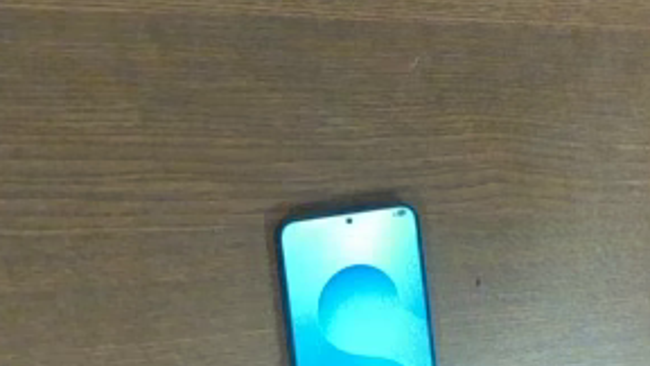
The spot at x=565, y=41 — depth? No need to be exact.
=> 42 centimeters.
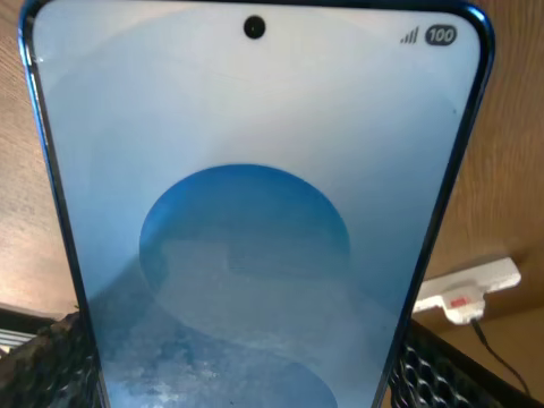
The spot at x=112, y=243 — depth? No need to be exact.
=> 7 centimeters.
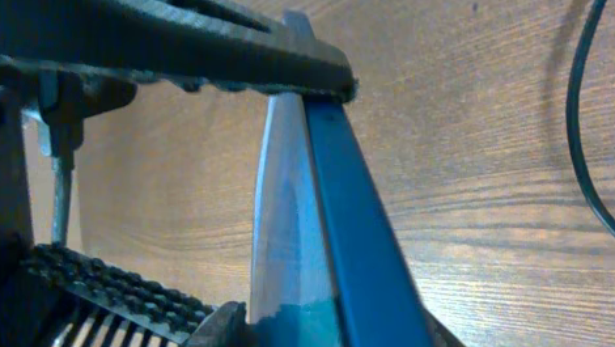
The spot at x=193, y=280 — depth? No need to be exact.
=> 46 centimeters.
